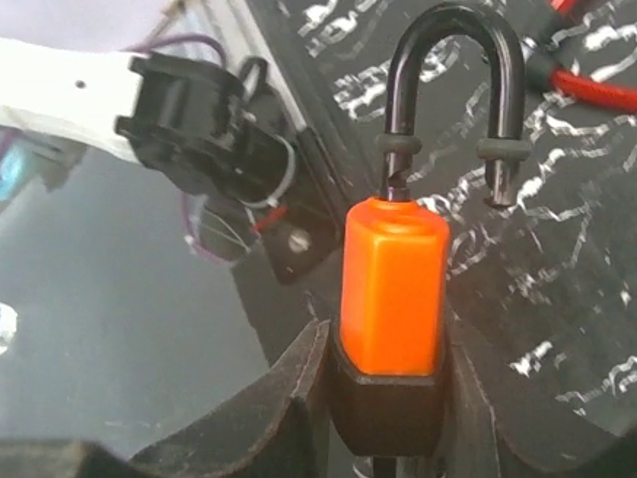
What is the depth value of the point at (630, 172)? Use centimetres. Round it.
That's 36cm.
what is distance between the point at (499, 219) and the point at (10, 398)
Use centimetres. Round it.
I get 60cm.
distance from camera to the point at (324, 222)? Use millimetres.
Depth: 511mm.
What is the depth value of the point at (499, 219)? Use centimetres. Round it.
Looks like 41cm.
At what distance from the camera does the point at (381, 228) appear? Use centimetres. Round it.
Somewhere near 11cm.
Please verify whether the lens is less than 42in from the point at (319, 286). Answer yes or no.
yes
